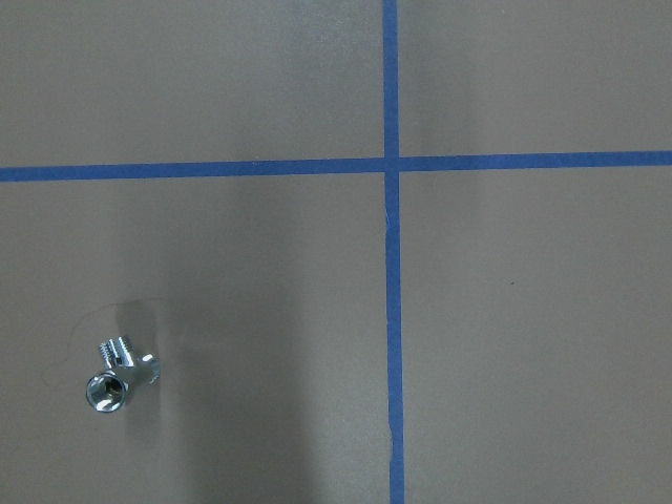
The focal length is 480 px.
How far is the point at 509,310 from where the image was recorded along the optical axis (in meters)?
0.337

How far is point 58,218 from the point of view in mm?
341

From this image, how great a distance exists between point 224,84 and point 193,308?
6.21 inches

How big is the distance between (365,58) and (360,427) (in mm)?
257

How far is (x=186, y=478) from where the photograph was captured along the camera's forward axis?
1.120 feet

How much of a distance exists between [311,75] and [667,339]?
1.011 feet

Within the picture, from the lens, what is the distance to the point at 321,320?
33.9 centimetres

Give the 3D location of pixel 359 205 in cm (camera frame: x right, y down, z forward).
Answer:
(1.6, -3.1, 33.7)

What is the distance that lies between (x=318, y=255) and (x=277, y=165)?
0.069 meters

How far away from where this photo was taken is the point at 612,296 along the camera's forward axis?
0.336 meters

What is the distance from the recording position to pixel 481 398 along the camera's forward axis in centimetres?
33.8

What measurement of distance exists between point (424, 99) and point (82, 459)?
35.0 cm

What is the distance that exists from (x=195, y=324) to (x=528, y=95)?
281mm

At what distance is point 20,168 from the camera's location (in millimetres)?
340

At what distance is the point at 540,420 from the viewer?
33.7 cm

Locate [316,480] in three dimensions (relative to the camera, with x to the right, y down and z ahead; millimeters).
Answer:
(-14, 162, 340)

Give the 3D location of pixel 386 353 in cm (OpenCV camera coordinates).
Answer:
(3.5, 7.2, 33.8)

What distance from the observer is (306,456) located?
0.340 m
